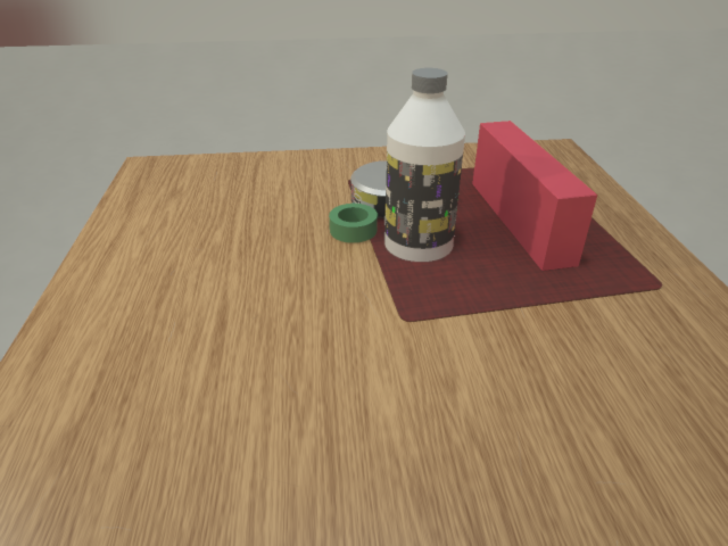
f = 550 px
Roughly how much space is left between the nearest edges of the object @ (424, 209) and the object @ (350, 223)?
1.2 cm.

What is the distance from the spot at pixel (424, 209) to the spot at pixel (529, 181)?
10.9 cm.

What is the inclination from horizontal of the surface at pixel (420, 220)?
90°.

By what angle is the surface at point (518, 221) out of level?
90°.

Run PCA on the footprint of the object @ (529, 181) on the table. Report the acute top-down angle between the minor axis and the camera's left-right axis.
11°.

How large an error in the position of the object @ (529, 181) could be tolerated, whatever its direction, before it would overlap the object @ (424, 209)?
6.5 cm.

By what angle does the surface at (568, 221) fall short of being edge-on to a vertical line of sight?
0°.

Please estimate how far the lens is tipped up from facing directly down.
55°.

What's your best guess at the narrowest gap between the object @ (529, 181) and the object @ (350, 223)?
13.7 cm.

